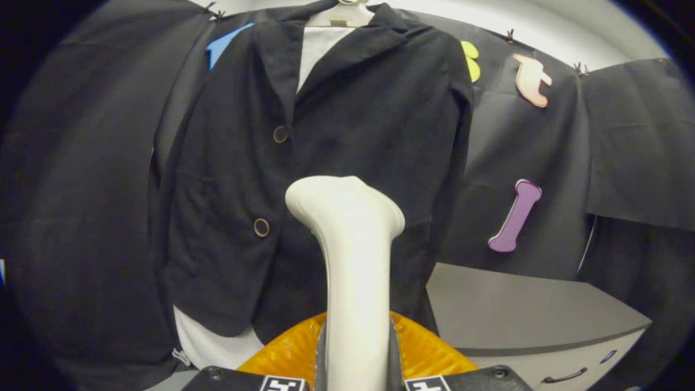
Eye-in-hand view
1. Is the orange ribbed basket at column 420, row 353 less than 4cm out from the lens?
No.
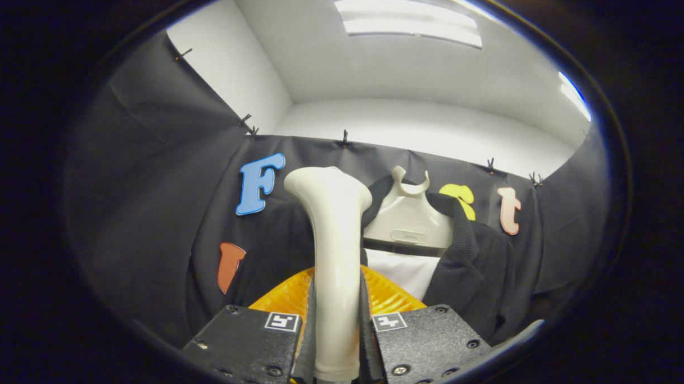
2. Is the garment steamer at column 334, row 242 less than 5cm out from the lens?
No.
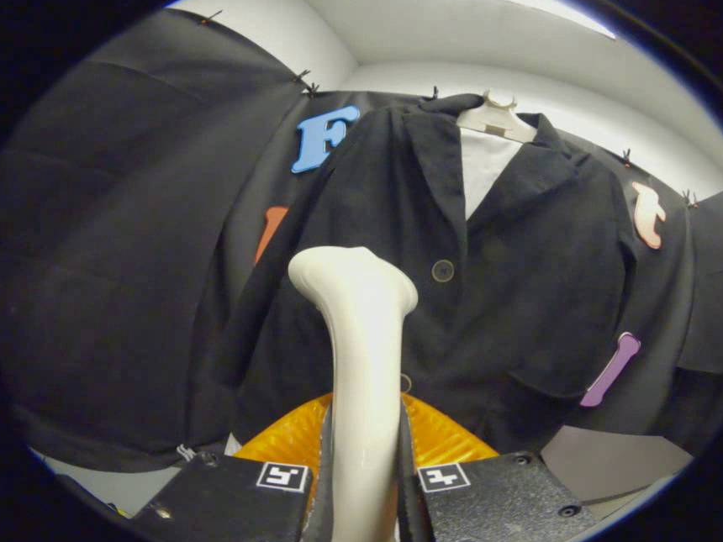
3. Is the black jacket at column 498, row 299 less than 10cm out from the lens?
No.
